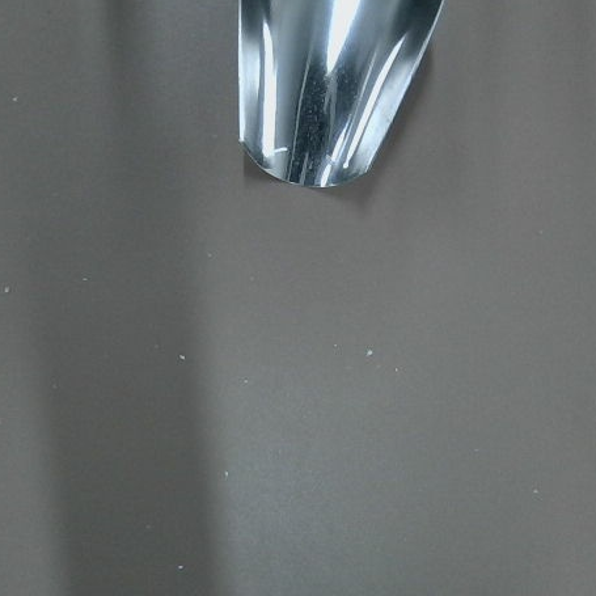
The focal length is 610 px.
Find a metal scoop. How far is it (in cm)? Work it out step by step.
Pixel: (334, 38)
Opposite edges: (240, 77), (411, 77)
Size in the image = 411 − 240 = 171 px
Physical size ≈ 8.6 cm
Distance from the camera = focal length × physical size ÷ size in the image = 610 × 8.6 ÷ 171 = 30.7 cm
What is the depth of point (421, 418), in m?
0.333
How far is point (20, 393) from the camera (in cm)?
33.5
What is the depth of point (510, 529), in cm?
33.6
